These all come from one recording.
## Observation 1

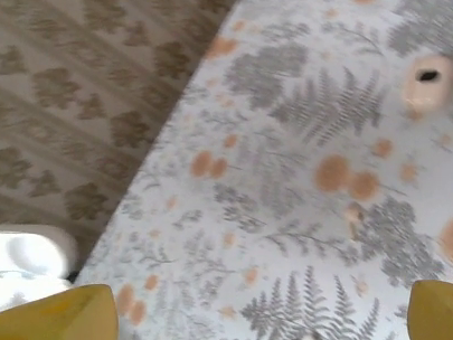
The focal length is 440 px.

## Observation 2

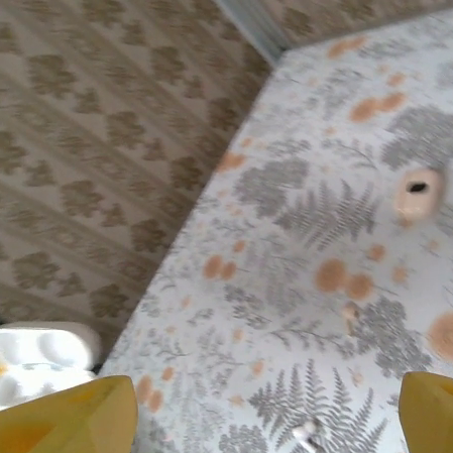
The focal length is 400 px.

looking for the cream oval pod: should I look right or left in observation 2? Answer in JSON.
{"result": "right"}
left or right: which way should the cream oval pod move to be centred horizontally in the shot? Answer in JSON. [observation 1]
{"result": "left"}
